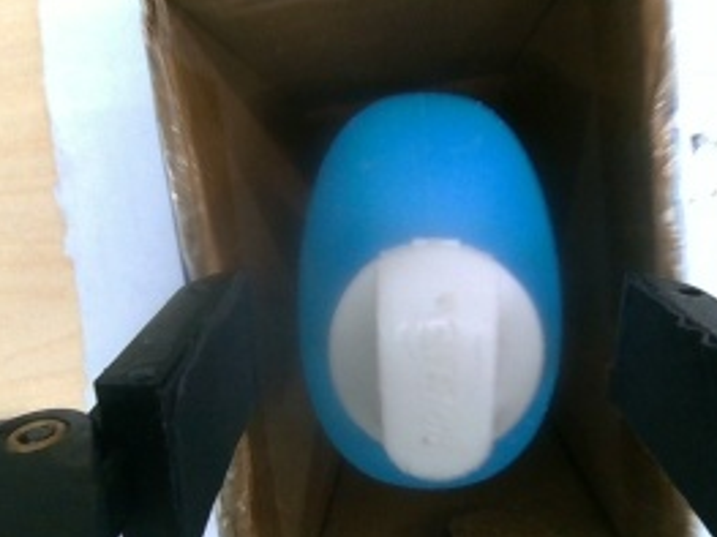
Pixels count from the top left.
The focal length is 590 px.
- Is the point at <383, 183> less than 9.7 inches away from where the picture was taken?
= yes
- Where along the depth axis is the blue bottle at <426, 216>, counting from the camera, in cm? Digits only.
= 10.7
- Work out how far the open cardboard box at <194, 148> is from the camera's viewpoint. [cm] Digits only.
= 12.7
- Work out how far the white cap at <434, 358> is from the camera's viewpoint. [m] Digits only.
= 0.085
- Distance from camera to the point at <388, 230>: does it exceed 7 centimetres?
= yes
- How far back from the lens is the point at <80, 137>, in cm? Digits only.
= 29.8
